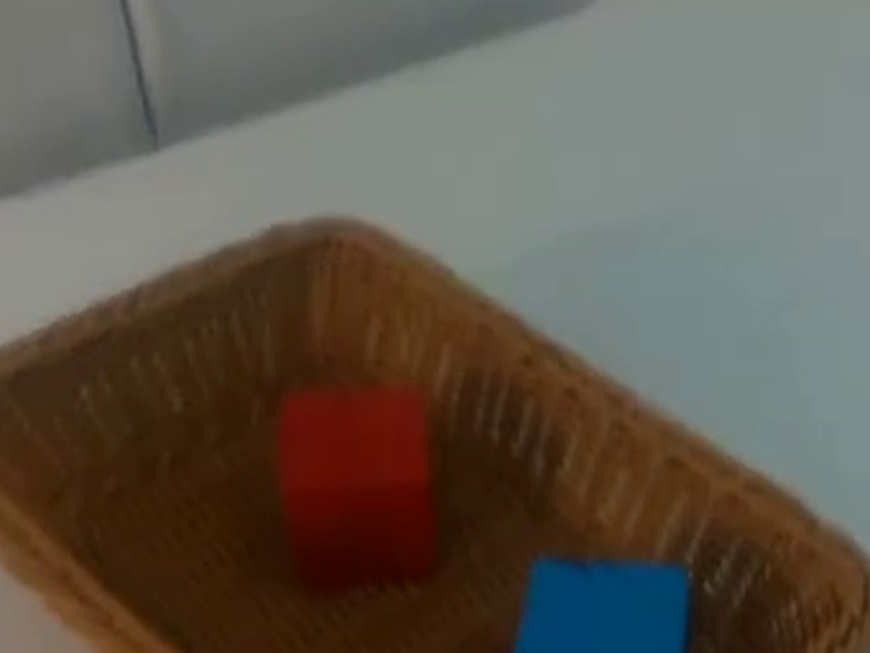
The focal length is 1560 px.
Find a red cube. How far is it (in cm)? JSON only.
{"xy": [355, 483], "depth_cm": 50.7}
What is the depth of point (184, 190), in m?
0.733
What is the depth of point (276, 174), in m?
0.746
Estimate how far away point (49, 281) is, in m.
0.680
